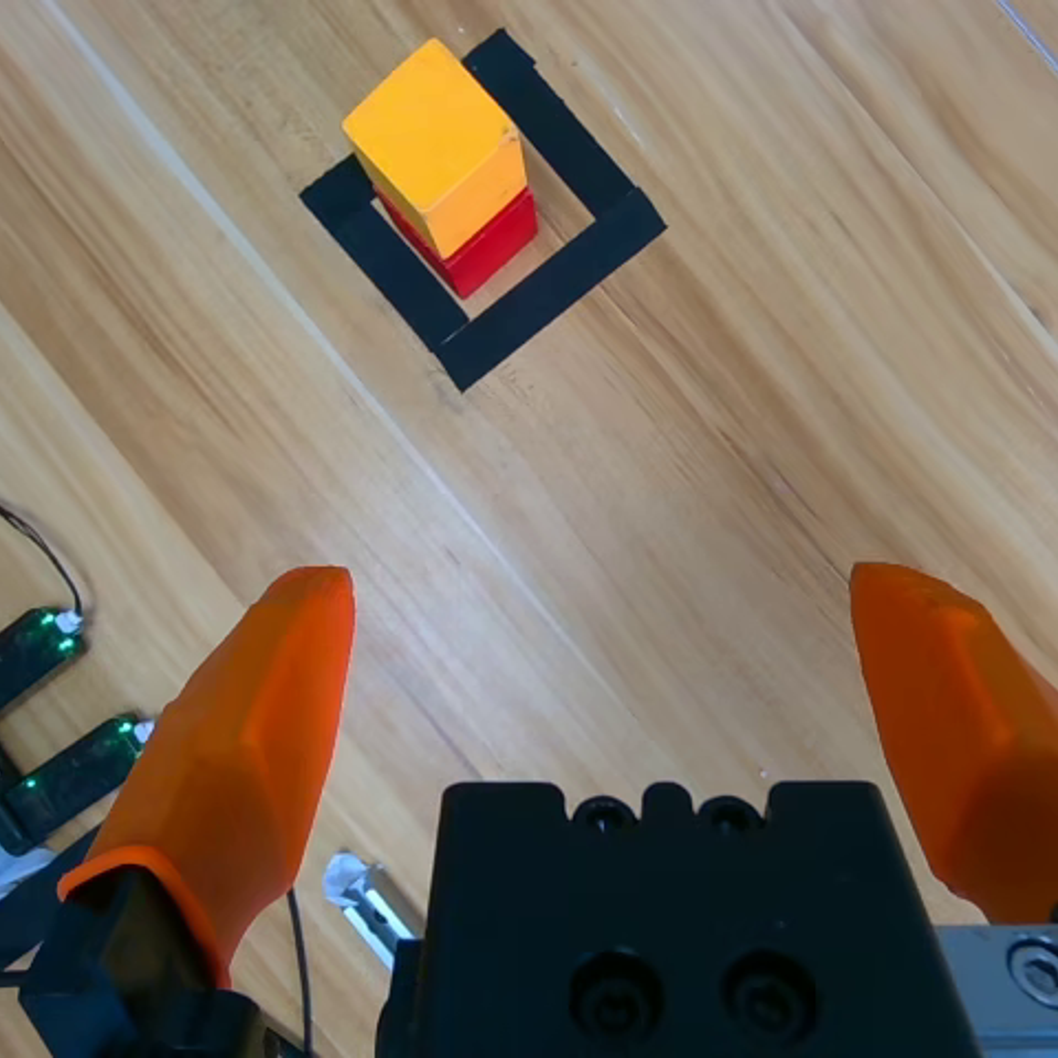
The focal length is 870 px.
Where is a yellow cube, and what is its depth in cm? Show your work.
Location: (433, 142)
Opposite edges: (382, 84), (497, 211)
Size in the image = √((497 − 382)² + (211 − 84)²) = 171 px
Physical size ≈ 5.1 cm
Distance = focal length × physical size ÷ size in the image = 870 × 5.1 ÷ 171 = 25.9 cm
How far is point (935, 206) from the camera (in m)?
0.33
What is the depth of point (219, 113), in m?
0.34
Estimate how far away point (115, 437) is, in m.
0.34
